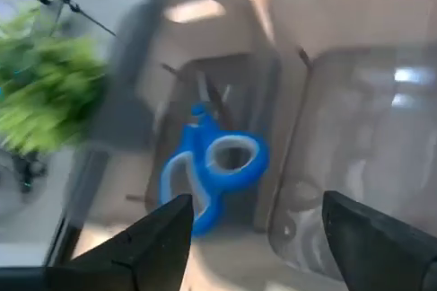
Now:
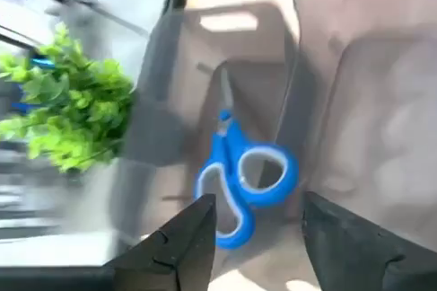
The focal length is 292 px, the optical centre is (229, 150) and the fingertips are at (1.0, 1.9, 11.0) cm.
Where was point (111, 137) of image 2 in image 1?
[78, 120]
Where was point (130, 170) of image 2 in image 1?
[91, 156]
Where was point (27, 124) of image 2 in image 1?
out of view
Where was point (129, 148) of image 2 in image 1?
[93, 134]
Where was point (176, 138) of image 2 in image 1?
[143, 129]
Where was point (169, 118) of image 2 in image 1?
[138, 106]
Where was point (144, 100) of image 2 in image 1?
[113, 88]
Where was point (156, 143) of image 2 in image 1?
[123, 131]
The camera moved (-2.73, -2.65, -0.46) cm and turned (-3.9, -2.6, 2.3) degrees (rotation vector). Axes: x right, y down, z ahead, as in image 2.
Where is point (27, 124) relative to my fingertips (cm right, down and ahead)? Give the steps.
Same point in image 1: out of view, so can't triangulate
Depth by eye ≈ 21.1 cm
Right of the camera ≈ -14.8 cm
Down from the camera ≈ -1.9 cm
Offset = (right, down, depth) - fingertips = (-14.8, -1.9, 21.1) - (1.0, 1.9, 11.0) = (-15.8, -3.8, 10.1) cm
Between the fingers? no
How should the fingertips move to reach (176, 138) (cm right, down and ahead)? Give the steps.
Same point in image 1: (143, 129)
Lens distortion: small
Without the rotation = (143, 129) rotated by (3.9, 2.6, -2.3) degrees = (156, 112)
Parallax in y = 112 - 138 = -26 px
Pixels from centre = 112 - 150 = -38 px
Depth = (focal length · move down - pixels from centre · move ahead) / parallax = (292 · (-2.65) - (-38) · (-0.46)) / (-26) = (-773.8 - 17.48) / (-26) = -791.28 / (-26) = 30.4 cm
Right of the camera = (x - centre x) · depth / focal length = (176 - 229) · 30.4 / 292 = -5.5 cm
Down from the camera = (y - centre y) · depth / focal length = (138 - 150) · 30.4 / 292 = -1.2 cm
Offset = (right, down, depth) - fingertips = (-5.5, -1.2, 30.4) - (1.0, 1.9, 11.0) = (-6.5, -3.1, 19.4) cm
Between the fingers? no
